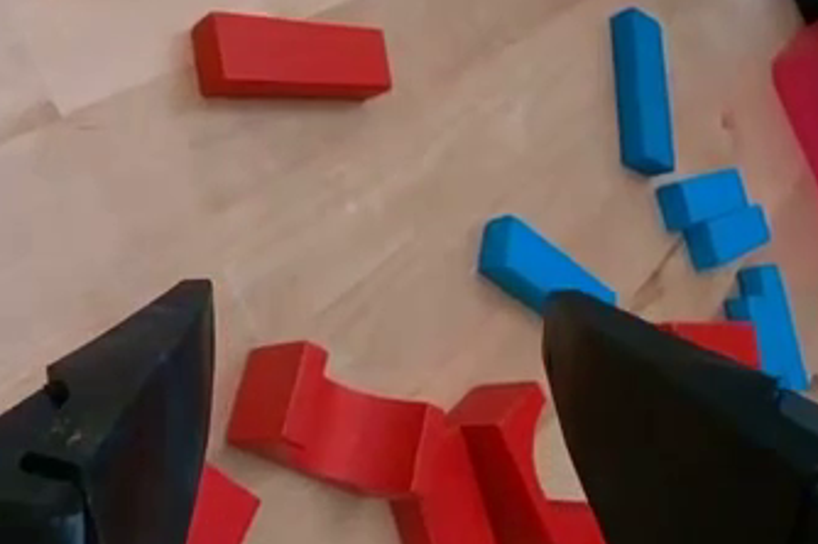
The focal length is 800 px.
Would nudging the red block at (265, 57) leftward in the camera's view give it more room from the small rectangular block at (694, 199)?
yes

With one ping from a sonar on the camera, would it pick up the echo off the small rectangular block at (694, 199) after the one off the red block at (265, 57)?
yes

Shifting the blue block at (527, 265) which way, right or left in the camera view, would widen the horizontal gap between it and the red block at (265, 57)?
right

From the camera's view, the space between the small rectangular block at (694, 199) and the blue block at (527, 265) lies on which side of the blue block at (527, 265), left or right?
right

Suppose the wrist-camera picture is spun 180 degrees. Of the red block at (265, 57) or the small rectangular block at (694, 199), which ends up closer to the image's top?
the small rectangular block

